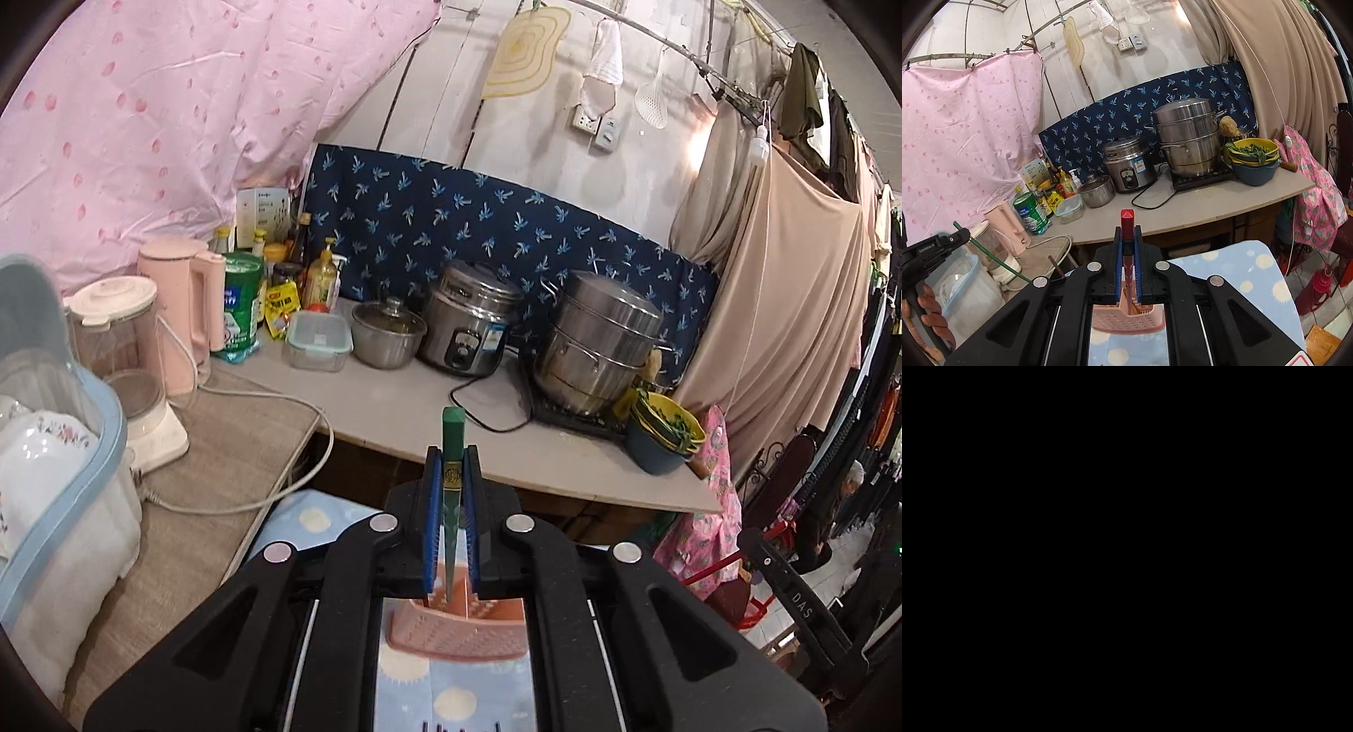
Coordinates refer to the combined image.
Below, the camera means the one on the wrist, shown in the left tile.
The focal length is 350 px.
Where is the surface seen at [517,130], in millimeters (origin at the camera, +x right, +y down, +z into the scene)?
(209, -769, 932)

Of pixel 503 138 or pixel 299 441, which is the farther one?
pixel 503 138

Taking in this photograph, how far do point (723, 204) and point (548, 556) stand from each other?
4.417 feet

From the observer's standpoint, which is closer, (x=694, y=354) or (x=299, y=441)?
(x=299, y=441)

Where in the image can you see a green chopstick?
(453, 451)

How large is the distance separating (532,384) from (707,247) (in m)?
0.841

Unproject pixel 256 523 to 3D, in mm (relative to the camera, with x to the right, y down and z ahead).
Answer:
(-239, 194, 342)

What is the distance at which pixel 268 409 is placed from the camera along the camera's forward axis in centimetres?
52.5

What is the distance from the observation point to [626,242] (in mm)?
963

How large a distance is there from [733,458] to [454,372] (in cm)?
124.1

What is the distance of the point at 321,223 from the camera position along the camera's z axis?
100.1cm

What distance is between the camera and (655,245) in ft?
3.140

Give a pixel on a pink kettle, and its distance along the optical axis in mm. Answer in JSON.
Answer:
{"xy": [181, 316], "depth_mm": 408}

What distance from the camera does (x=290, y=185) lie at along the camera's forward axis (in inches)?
35.63

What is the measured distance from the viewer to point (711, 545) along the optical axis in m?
0.750

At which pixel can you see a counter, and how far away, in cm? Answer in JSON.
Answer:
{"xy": [541, 445], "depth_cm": 74.6}

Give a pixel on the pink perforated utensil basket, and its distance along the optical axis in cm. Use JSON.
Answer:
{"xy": [459, 639], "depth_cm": 28.1}

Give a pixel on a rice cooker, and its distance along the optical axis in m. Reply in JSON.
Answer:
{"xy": [472, 327], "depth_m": 0.821}

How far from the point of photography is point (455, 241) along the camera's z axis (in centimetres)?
100.5

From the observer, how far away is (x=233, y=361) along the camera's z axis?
0.621m

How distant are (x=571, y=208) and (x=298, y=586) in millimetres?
1091

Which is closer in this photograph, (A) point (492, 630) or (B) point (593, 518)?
(A) point (492, 630)

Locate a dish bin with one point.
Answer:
(51, 480)
